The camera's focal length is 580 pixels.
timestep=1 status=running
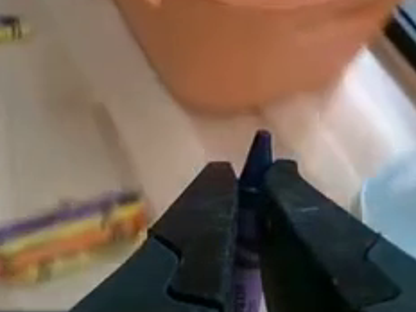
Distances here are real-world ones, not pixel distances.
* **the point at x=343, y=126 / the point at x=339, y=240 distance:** 33.4cm
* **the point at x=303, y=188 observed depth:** 9.5cm
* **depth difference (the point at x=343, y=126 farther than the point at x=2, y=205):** 7.0cm
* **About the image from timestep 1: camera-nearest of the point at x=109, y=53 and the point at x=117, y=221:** the point at x=117, y=221
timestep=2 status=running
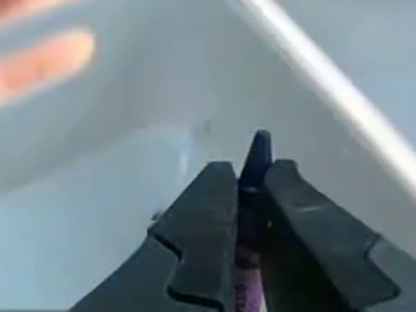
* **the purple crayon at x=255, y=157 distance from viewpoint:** 10.6cm
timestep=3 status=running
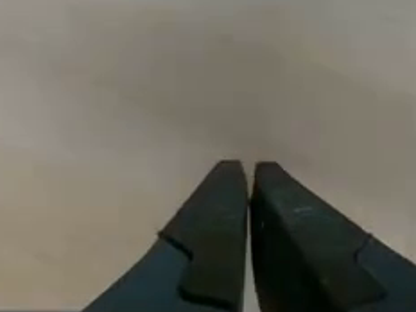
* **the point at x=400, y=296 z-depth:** 6.3cm
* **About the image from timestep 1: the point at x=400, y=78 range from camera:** 43.3cm
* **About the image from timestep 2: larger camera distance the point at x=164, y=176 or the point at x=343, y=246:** the point at x=164, y=176
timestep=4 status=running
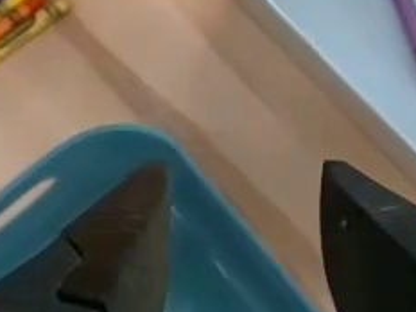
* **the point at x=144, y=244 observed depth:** 7.5cm
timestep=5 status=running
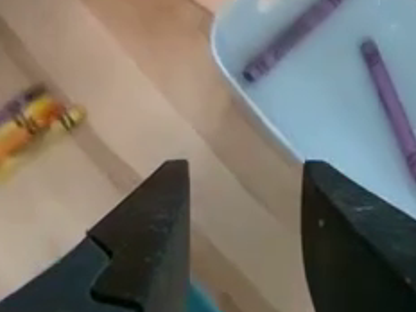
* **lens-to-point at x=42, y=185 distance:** 33.6cm
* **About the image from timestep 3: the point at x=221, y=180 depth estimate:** 9.8cm
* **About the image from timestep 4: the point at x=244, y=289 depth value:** 28.6cm
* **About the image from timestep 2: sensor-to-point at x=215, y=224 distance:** 7.9cm
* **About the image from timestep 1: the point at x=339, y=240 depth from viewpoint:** 7.6cm
